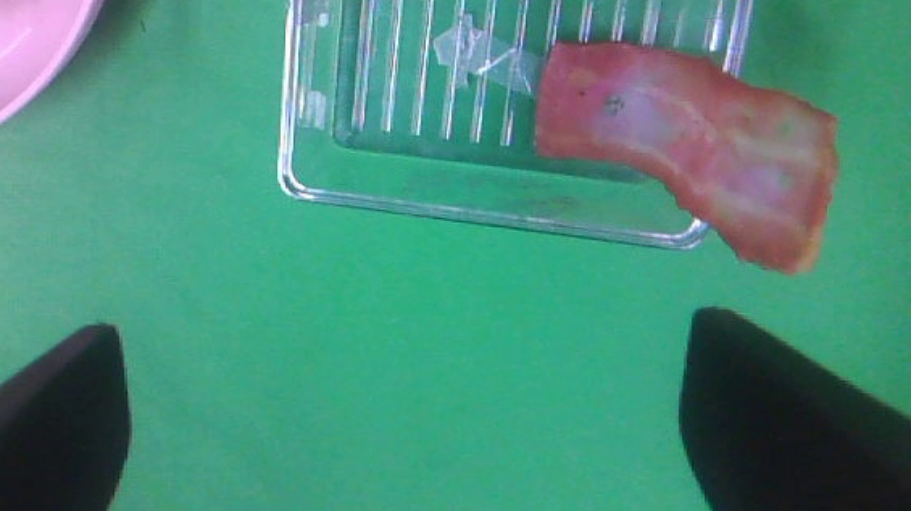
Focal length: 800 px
Which way the tray seen at (411, 74) moves to reach the bacon strip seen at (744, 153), left or right in the image: right.
The tray seen at (411, 74) is the target; the vertical direction the bacon strip needs to travel in the image is up.
